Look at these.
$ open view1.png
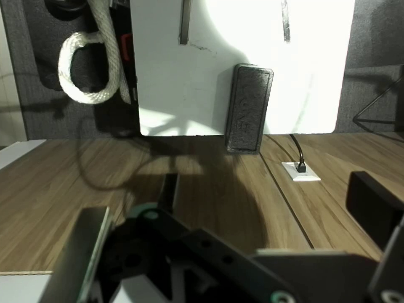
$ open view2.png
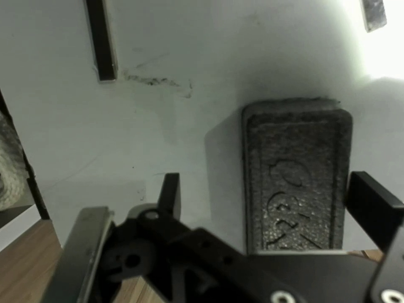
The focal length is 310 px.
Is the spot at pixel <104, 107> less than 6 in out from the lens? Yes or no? No
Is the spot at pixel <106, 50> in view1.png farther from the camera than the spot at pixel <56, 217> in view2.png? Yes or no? Yes
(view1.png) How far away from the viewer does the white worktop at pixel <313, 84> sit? 17.6 in
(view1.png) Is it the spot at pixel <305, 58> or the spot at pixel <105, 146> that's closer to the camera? The spot at pixel <305, 58>
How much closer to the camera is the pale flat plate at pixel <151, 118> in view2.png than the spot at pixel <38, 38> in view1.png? 11.7 in
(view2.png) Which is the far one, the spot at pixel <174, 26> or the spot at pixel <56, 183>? The spot at pixel <56, 183>
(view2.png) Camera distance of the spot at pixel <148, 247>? 4.4 in
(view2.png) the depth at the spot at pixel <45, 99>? 7.8 in
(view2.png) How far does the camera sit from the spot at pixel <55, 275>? 3.3 in
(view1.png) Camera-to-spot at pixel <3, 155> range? 50.0 in
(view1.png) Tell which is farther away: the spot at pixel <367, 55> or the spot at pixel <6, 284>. The spot at pixel <6, 284>
